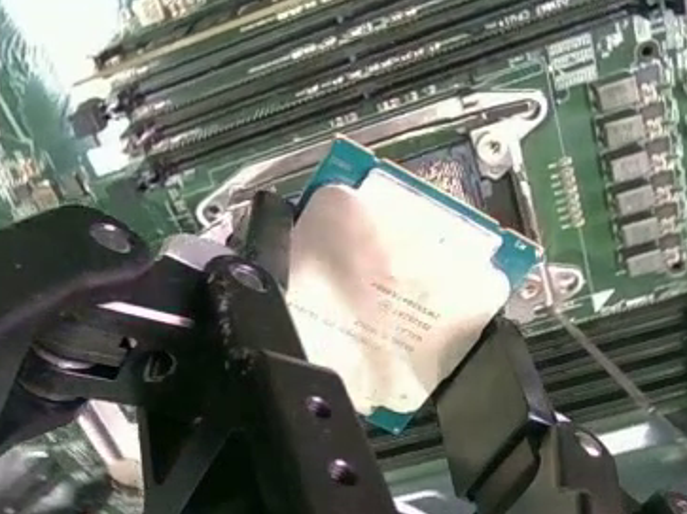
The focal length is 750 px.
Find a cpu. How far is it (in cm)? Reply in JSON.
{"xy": [398, 308], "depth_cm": 14.4}
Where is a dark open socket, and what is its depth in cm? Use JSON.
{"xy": [455, 167], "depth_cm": 20.9}
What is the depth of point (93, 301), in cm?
9.7
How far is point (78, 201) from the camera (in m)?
0.222
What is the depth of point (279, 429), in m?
0.080
